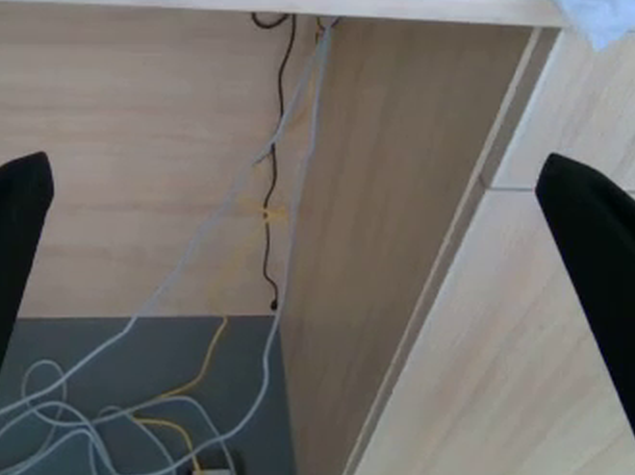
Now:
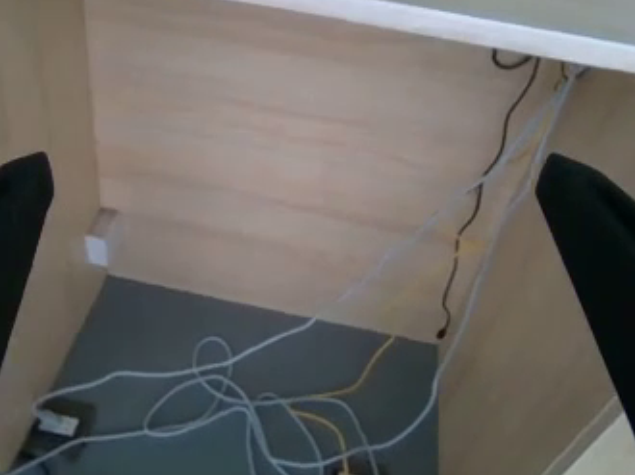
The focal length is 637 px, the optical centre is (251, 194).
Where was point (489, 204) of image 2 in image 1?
[286, 168]
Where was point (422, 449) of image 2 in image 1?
[272, 426]
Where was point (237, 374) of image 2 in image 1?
[72, 394]
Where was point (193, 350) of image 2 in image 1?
[22, 380]
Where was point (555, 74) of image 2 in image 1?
[312, 26]
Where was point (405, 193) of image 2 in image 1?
[202, 172]
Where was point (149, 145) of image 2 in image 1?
out of view
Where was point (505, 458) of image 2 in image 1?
[334, 422]
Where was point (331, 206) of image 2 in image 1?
[132, 199]
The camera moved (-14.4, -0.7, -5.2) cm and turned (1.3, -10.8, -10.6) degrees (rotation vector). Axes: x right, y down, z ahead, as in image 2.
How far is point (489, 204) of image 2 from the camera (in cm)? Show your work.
Same point in image 1: (286, 168)
Lens distortion: small
With the camera's turn undone = (286, 168) rotated by (-1.3, 10.8, 10.6) degrees = (411, 200)
Shift in x = 411 - 489 = -78 px
Pixels from centre = 411 - 251 = 160 px
Depth = (focal length * move right - pixels from centre * move ahead) / shift = (637 * (-14.4) - 160 * (-5.2)) / (-78) = (-9172.8 - (-832)) / (-78) = -8340.8 / (-78) = 106.9 cm
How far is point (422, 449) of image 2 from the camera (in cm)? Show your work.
Same point in image 1: (272, 426)
Lens distortion: small
With the camera's turn undone = (272, 426) rotated by (-1.3, 10.8, 10.6) degrees = (348, 458)
Shift in x = 348 - 422 = -74 px
Pixels from centre = 348 - 251 = 97 px
Depth = (focal length * move right - pixels from centre * move ahead) / shift = (637 * (-14.4) - 97 * (-5.2)) / (-74) = (-9172.8 - (-504.4)) / (-74) = -8668.4 / (-74) = 117.1 cm
